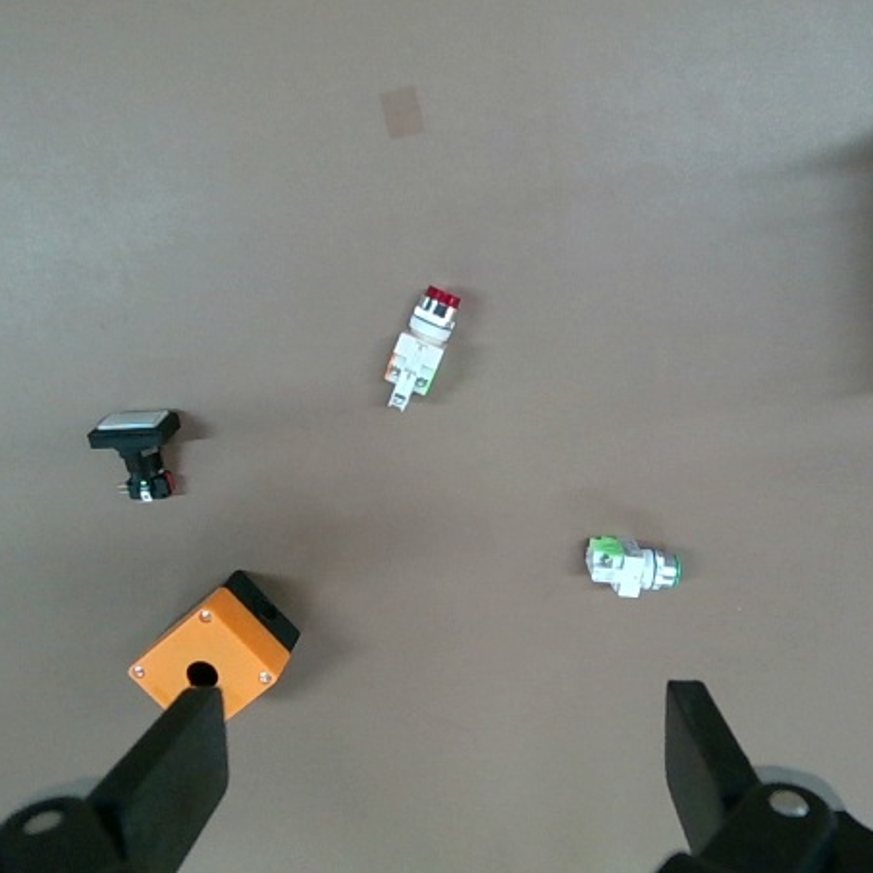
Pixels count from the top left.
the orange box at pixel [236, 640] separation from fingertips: 38.3 cm
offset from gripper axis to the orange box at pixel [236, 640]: left: 16.5 cm, down: 11.6 cm
